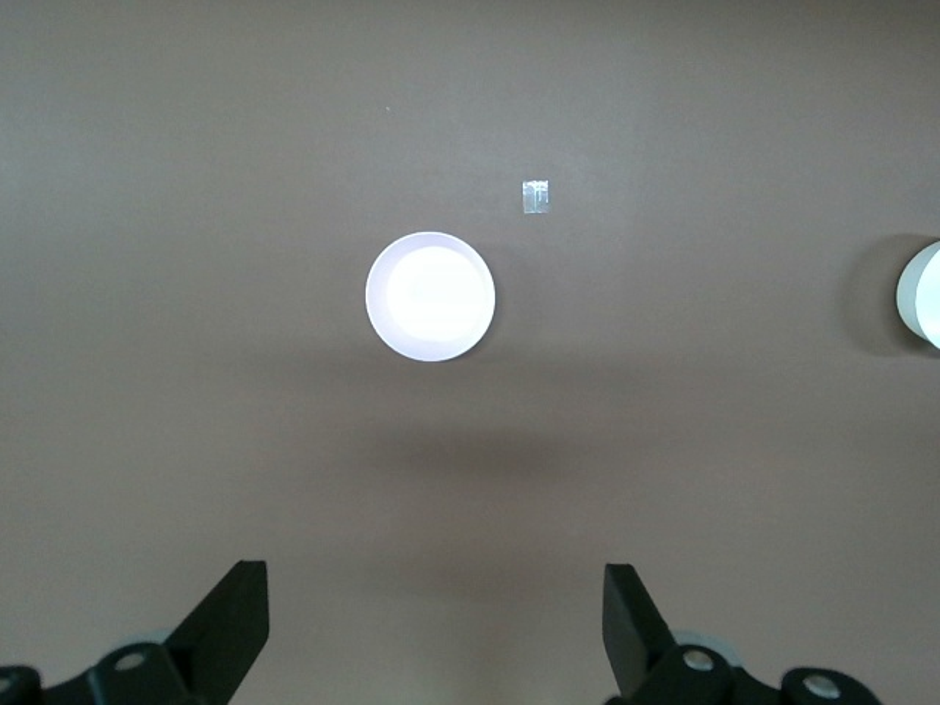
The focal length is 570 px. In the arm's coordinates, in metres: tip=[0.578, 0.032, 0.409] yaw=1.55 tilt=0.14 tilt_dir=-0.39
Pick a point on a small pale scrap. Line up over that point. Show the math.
Small pale scrap: pixel (533, 190)
Where the gripper would land: (483, 335)
Offset right in the image ≈ 0.050 m
Offset up in the image ≈ 0.136 m
Image right, in the arm's axes = (cos(yaw), sin(yaw)) = (cos(1.55), sin(1.55)) = (0.021, 1.000)
Image up, in the arm's axes = (-sin(yaw), cos(yaw)) = (-1.000, 0.021)
Move = offset right × image right + offset up × image up = 0.050 × (0.021, 1.000) + 0.136 × (-1.000, 0.021) = (-0.135, 0.053) m
Target = tip + move = (0.578, 0.032) + (-0.135, 0.053) = (0.443, 0.085) m
Distance to move = √((-0.135)² + 0.053²) = 0.145 m
Lined up before the move (within 0.02 m)? 0.145 ≥ 0.02, so no
